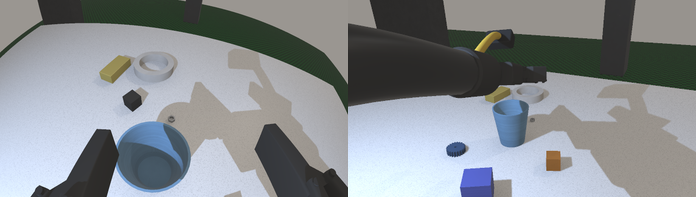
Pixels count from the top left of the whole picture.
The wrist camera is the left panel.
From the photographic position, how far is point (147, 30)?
0.564 metres

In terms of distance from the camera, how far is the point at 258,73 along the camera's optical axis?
0.446 meters

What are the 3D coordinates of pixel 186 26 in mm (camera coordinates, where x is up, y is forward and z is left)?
(1244, 2400, -222)

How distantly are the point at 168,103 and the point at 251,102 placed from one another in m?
0.214

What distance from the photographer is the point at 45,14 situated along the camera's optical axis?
140.1 centimetres

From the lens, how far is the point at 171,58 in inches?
15.84

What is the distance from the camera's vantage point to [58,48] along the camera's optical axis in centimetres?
45.7

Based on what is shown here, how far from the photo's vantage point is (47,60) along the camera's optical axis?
1.338ft

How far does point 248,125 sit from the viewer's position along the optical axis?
0.310 meters

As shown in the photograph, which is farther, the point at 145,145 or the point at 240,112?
the point at 240,112

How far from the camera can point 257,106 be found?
0.350m

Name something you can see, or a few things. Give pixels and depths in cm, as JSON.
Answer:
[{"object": "cup", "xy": [152, 157], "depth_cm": 24.6}, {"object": "block", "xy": [115, 68], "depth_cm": 35.4}, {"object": "cube", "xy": [132, 100], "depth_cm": 29.3}, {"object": "nut", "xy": [172, 117], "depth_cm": 30.4}]

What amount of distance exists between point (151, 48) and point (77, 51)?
0.270 m

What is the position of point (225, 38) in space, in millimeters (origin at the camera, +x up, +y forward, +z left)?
(981, 2246, -847)

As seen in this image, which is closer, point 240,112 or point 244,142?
point 244,142

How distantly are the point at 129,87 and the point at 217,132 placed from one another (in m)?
0.226

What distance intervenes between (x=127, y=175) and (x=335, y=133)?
2.102ft

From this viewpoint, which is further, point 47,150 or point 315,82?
point 315,82
